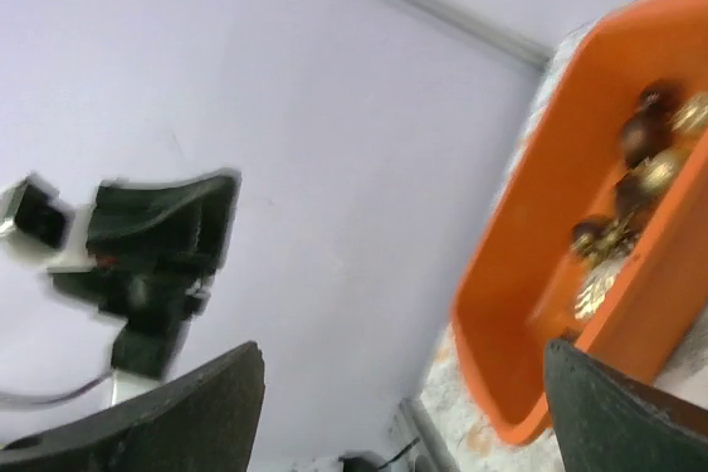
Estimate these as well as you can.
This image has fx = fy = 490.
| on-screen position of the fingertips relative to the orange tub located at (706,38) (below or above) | below |
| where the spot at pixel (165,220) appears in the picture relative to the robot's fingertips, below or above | above |
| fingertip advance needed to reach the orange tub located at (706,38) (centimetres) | 31.3 |
